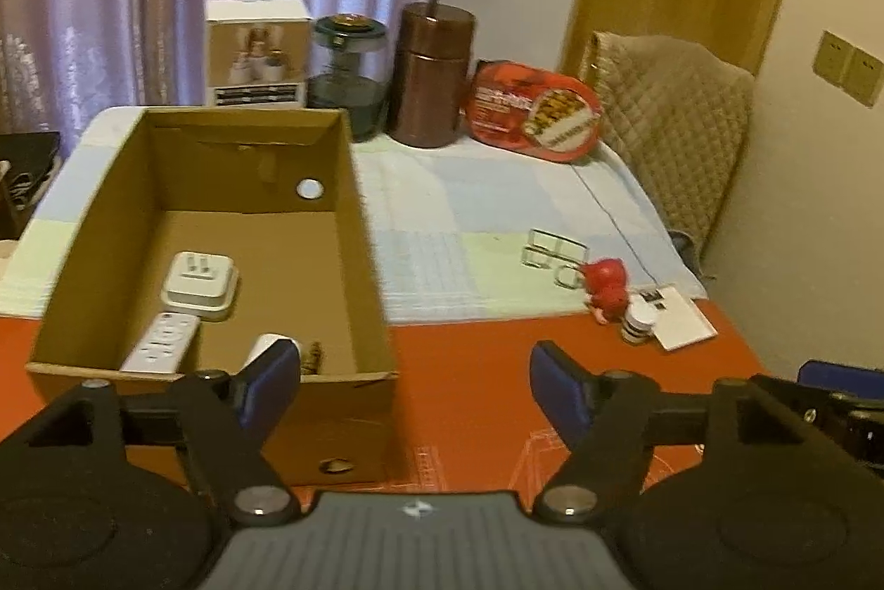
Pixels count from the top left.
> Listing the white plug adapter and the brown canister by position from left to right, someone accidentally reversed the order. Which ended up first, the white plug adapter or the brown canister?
The brown canister
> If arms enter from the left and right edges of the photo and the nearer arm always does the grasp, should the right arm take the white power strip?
No
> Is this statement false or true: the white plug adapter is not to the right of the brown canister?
True
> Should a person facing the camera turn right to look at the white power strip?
Yes
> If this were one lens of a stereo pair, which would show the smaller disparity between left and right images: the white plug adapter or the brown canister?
The brown canister
